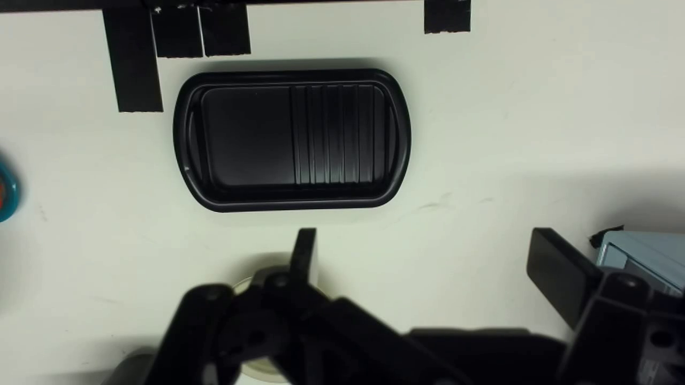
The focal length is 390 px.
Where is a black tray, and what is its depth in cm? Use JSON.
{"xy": [293, 138], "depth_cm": 44.2}
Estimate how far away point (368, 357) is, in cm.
8.0
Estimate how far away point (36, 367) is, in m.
0.54
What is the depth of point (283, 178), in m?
0.46
